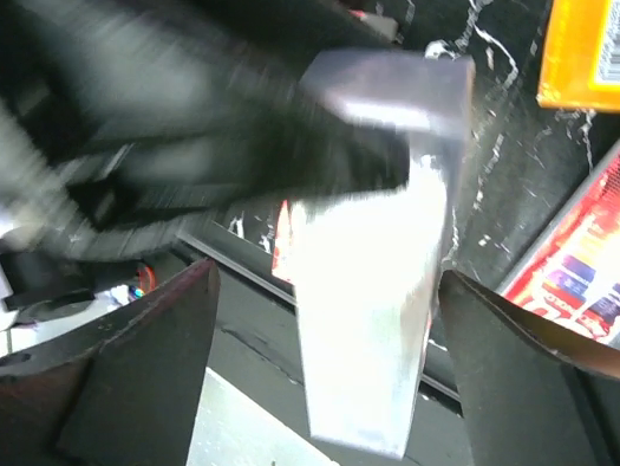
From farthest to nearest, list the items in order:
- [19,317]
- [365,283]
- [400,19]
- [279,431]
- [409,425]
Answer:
[279,431] > [19,317] > [400,19] > [409,425] > [365,283]

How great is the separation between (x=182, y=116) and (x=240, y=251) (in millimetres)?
352

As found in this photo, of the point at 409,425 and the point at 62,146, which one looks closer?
the point at 62,146

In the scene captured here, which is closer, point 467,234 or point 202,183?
point 202,183

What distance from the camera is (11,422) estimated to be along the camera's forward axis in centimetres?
5.9

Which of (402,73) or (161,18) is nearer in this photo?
(161,18)

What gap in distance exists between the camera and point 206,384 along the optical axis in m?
0.521

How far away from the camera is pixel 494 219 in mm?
294

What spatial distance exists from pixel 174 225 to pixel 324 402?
0.372ft

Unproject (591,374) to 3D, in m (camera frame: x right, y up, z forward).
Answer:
(0.041, -0.021, 0.066)

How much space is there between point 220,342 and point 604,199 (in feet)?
1.240

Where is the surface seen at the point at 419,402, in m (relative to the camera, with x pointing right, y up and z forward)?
(0.086, -0.132, 0.360)

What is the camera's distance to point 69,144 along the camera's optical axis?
0.103m

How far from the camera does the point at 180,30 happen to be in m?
0.085

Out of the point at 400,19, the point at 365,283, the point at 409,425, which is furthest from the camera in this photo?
the point at 400,19

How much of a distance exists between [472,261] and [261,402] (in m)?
0.270

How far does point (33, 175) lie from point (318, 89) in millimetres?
64

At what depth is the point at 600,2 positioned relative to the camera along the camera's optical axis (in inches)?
7.94

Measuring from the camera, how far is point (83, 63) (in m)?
0.092

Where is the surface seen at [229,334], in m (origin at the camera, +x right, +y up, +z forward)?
(-0.080, -0.101, 0.473)

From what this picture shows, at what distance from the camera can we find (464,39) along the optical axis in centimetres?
27.8

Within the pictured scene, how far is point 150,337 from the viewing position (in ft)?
0.332
